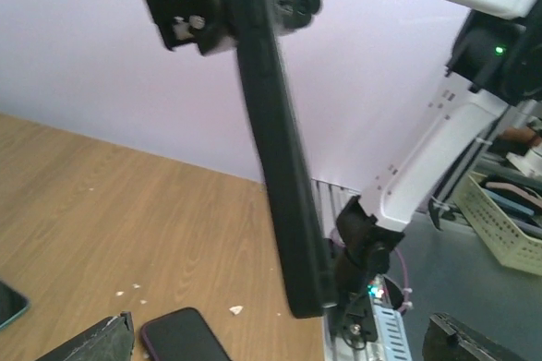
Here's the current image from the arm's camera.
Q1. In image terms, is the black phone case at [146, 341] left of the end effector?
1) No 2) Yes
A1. 2

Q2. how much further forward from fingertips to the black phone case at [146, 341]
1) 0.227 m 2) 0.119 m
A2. 1

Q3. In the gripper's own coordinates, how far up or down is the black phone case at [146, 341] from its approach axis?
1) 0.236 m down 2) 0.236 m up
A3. 1

